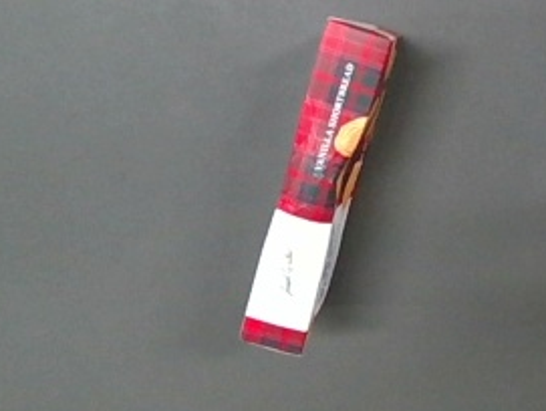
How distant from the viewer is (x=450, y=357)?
574 mm

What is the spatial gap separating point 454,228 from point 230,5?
0.727 feet

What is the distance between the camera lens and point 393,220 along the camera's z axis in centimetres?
55.9

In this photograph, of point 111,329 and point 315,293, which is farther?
point 111,329

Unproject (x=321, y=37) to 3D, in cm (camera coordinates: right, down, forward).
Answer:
(3.5, -12.0, 55.7)

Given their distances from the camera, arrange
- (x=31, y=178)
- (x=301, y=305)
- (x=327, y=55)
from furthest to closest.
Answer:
(x=31, y=178), (x=301, y=305), (x=327, y=55)

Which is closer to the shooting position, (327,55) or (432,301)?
(327,55)

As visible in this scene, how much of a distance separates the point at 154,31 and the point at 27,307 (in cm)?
22.9

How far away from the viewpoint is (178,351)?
61.2 centimetres

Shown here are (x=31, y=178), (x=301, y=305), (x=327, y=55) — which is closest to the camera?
(x=327, y=55)

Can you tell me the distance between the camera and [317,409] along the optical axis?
1.971ft

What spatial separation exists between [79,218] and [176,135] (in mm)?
96

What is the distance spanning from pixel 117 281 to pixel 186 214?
7.4 cm

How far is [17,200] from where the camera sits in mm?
608

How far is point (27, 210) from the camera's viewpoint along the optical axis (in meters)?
0.608

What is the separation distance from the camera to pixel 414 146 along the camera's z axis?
1.785 feet

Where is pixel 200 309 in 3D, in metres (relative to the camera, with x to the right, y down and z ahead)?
(-0.051, 0.076, 0.601)

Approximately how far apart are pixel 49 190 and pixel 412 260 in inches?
10.50

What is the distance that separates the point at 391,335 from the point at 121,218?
21.4 cm

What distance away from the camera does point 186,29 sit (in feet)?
1.824

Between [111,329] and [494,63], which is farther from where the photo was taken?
[111,329]

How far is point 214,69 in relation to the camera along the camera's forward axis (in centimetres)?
55.8

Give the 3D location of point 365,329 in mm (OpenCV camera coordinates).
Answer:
(70, 91, 581)
